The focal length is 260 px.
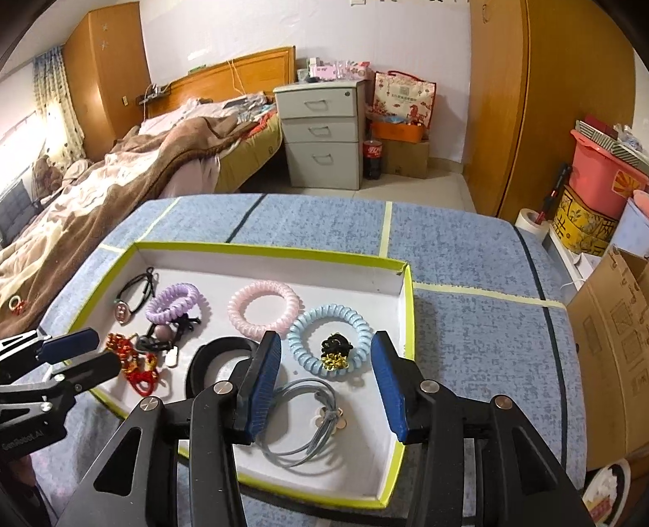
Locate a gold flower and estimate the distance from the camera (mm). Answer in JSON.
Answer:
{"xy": [341, 421], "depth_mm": 123}

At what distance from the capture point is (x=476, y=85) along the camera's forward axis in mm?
912

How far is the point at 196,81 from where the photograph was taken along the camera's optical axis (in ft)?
4.451

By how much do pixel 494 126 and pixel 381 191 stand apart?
0.680 meters

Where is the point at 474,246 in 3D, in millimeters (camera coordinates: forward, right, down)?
(215, 143, -17)

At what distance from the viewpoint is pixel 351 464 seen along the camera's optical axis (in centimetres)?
10.5

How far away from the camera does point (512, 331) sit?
14.9 cm

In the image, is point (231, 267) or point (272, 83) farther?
point (272, 83)

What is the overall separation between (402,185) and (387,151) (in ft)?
0.689

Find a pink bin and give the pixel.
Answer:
(605, 173)

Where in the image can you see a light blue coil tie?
[303,352]

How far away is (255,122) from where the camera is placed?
3.618ft

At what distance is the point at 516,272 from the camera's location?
18.7 centimetres

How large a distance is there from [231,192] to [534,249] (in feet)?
3.171

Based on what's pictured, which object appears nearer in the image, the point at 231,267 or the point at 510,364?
the point at 510,364

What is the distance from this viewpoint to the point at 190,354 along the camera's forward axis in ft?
0.522

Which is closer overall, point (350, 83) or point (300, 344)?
point (300, 344)

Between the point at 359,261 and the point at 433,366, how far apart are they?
0.087m

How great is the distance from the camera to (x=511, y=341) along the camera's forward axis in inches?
5.63

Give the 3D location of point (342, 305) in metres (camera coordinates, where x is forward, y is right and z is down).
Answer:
(0.174, 0.012, 0.029)
